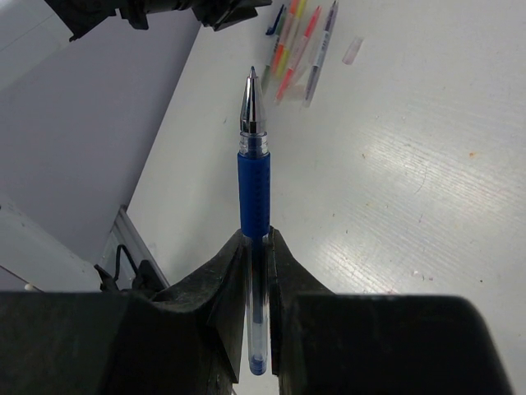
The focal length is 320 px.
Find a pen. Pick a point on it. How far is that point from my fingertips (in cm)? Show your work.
Where the fingertips would meet: at (257, 236), depth ≈ 14.9 cm
Pen: at (252, 156), depth ≈ 10.2 cm
Forward = object depth − fingertip depth = 10.2 − 14.9 = -4.7 cm
Right of the fingertips ≈ 0.0 cm
Down from the fingertips ≈ -3.1 cm
Total distance = √(forward² + right² + down²) = √((-4.7)² + 0.0² + (-3.1)²) = 5.6 cm
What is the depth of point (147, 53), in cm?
65.7
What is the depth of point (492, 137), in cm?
28.2
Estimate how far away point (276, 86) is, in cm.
48.1
